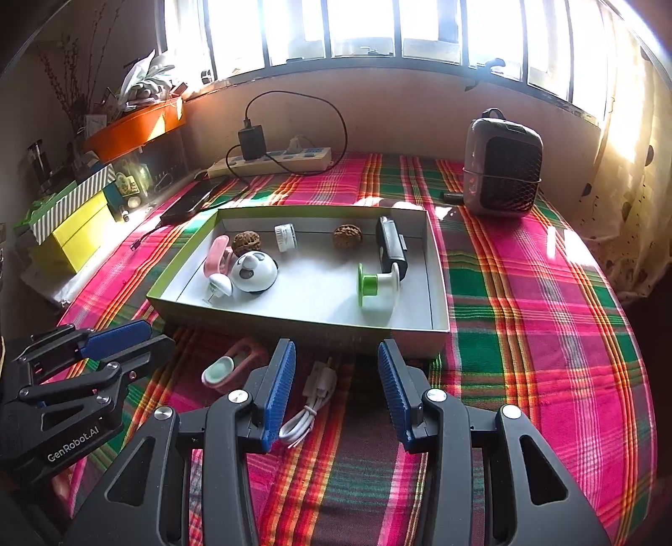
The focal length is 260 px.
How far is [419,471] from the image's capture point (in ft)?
0.381

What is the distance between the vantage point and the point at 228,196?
40.1 cm

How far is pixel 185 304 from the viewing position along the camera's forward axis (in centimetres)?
17.4

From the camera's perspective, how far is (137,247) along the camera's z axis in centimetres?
30.4

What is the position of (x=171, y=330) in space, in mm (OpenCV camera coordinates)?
(-151, 45, 203)

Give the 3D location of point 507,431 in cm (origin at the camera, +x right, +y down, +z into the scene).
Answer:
(5.2, 4.4, 5.5)

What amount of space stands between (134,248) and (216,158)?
1.255ft

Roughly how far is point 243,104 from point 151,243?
1.259 feet

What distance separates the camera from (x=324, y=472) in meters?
0.122

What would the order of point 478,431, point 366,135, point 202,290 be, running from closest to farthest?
point 478,431 < point 202,290 < point 366,135

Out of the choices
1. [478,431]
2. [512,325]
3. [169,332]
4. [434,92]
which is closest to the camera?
[478,431]

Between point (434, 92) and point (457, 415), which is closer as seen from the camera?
point (457, 415)

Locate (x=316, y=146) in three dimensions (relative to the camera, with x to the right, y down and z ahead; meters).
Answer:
(-0.040, -0.299, 0.517)

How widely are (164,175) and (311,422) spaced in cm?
62.7

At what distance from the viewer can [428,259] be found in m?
0.230

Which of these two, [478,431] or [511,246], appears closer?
[478,431]

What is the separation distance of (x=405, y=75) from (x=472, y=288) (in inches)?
17.34

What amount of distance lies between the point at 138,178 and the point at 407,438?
0.647 m

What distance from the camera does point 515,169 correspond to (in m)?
0.240

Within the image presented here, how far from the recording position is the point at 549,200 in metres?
0.358

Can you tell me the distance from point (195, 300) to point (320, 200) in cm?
21.5

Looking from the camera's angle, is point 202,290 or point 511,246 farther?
point 511,246

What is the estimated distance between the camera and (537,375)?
0.144 m
